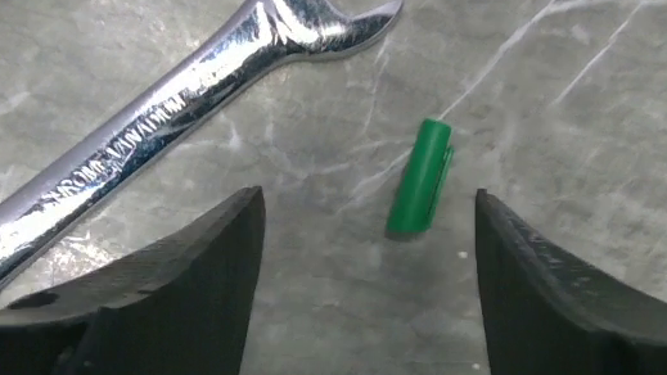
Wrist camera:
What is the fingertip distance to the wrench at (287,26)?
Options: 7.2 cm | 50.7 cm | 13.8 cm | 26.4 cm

7.2 cm

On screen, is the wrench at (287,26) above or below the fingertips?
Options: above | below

above

